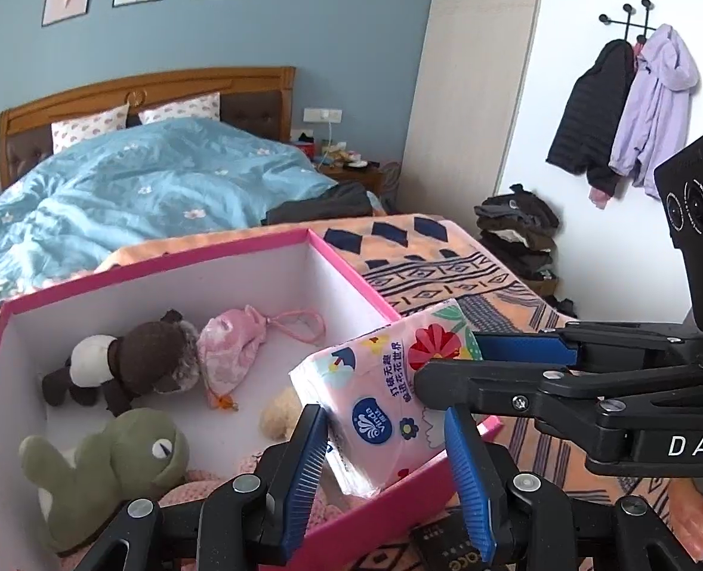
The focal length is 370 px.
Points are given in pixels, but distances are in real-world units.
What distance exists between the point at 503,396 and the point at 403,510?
103mm

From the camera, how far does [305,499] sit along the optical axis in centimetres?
8.3

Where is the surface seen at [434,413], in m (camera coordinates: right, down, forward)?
(0.030, 0.046, 0.126)

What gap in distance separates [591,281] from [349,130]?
65.85 inches

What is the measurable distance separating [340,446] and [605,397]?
85 millimetres

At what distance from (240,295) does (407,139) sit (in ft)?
7.711

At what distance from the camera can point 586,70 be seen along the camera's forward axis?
3.882 ft

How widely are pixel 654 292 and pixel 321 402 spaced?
5.122 feet

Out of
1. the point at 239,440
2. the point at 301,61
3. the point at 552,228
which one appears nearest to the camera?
the point at 239,440

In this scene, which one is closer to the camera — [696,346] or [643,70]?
[696,346]

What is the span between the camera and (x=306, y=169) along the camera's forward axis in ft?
4.625

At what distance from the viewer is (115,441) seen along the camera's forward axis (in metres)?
0.179

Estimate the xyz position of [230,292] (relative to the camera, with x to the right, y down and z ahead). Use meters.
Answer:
(-0.110, 0.005, 0.320)

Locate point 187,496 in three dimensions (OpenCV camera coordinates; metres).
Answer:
(-0.094, 0.112, 0.164)

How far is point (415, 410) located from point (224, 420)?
20.2cm

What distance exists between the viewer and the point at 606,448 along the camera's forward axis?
0.219 feet

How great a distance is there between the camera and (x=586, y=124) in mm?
1191

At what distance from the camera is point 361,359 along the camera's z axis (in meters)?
0.123

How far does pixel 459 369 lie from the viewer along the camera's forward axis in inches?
4.53

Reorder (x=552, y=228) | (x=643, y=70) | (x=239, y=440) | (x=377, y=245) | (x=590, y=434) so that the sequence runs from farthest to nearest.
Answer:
(x=552, y=228), (x=643, y=70), (x=377, y=245), (x=239, y=440), (x=590, y=434)

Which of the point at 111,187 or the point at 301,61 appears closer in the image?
the point at 111,187

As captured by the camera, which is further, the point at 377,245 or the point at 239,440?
the point at 377,245

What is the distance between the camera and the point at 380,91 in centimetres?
214.8
